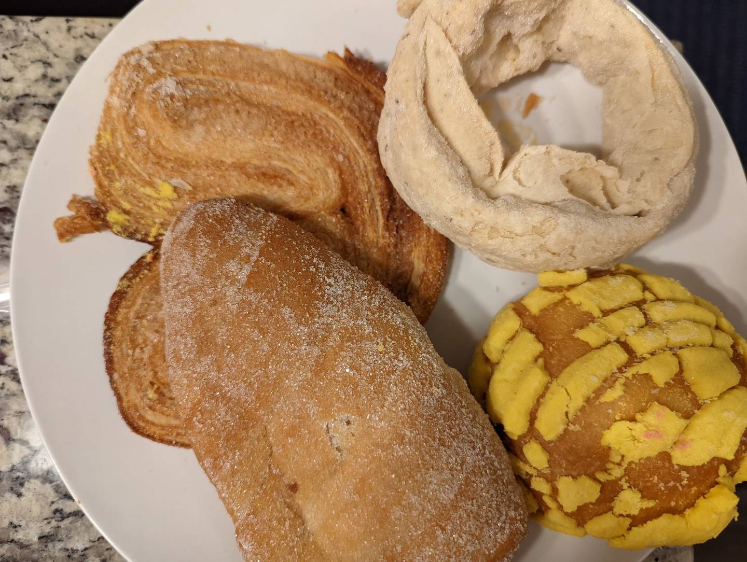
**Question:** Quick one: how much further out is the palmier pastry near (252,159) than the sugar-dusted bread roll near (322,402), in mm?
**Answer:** Roughly 40mm.

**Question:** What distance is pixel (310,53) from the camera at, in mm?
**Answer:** Roughly 207mm from the viewpoint.

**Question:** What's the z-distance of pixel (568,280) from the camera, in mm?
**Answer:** Looks like 183mm.

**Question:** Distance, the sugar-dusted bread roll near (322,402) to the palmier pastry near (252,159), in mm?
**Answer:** About 93mm, straight-line.

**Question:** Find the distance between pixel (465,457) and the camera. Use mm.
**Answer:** Pixel (465,457) sits about 164mm away.

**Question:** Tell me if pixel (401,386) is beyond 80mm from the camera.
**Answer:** yes

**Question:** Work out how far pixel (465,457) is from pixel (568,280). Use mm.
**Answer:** It comes to 66mm.

